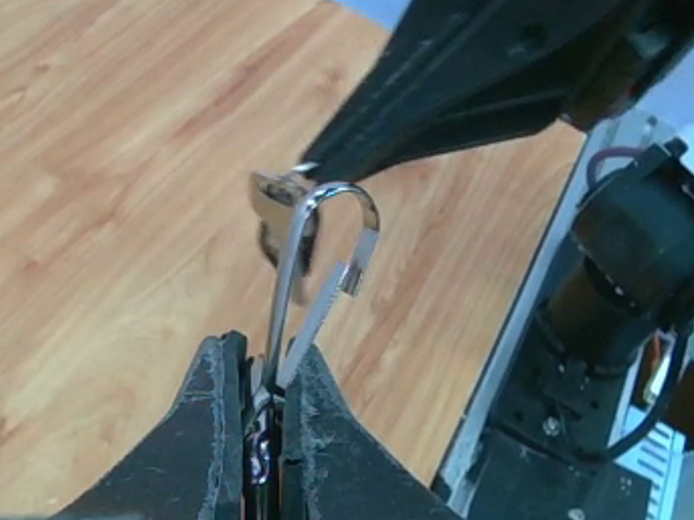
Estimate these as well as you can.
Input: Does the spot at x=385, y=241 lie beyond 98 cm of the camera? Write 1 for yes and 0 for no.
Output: 0
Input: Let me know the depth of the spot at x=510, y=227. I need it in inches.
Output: roughly 25.9 in
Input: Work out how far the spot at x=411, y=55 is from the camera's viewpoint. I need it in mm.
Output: roughly 244 mm
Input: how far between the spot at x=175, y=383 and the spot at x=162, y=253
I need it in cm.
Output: roughly 9.3 cm
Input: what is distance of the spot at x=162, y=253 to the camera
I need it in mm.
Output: roughly 535 mm
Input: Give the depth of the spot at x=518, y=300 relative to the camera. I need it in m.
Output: roughly 0.608 m
